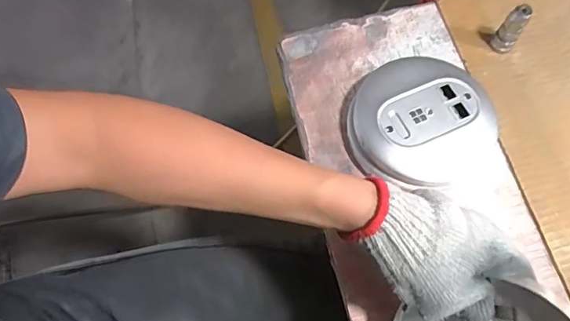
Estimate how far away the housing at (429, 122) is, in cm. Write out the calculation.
Edge pixels: (343, 122), (497, 122)
Physical size ≈ 15.2 cm
Size in pixels = 497 - 343 = 154 px
Focal length ≈ 460 px
Distance from the camera = focal length · physical size / size in pixels = 460 · 15.2 / 154 = 45.4 cm
